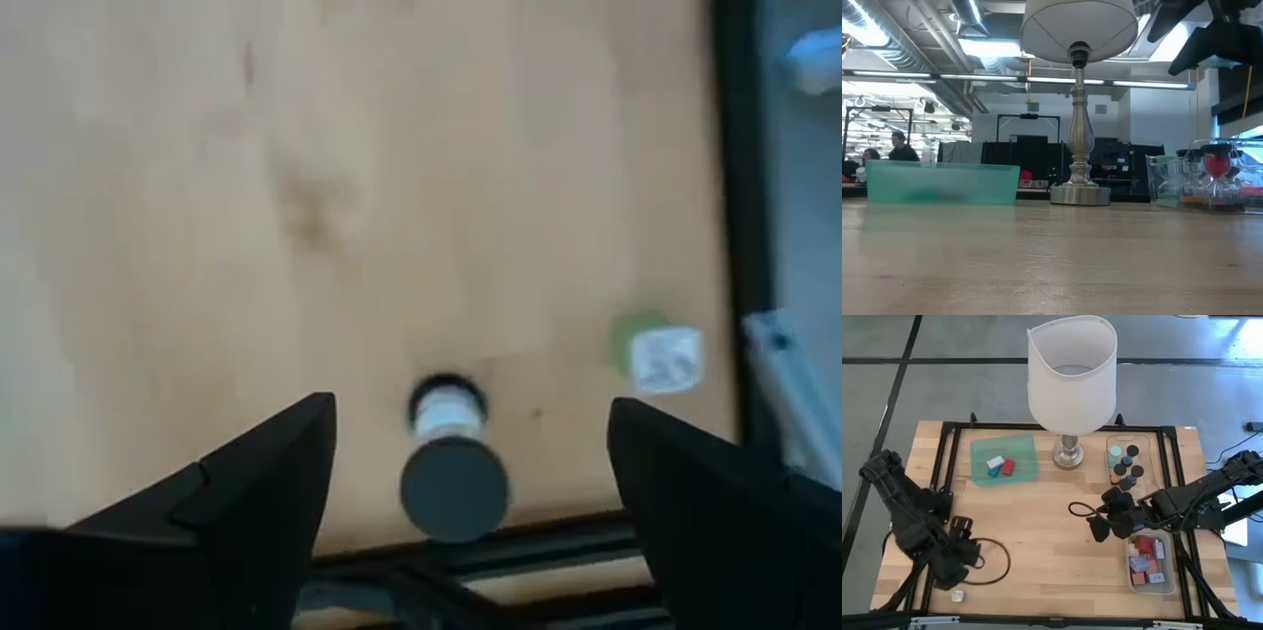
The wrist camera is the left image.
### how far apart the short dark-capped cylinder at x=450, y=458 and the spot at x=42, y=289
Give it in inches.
Estimated: 9.9 in.

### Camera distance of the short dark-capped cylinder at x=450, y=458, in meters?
I'd say 0.233 m.

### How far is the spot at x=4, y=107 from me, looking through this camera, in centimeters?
That's 29.8 cm.

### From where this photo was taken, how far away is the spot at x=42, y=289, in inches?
Its depth is about 12.5 in.

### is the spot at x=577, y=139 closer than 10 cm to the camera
No.

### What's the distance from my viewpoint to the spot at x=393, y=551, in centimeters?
Close to 34.4 cm.

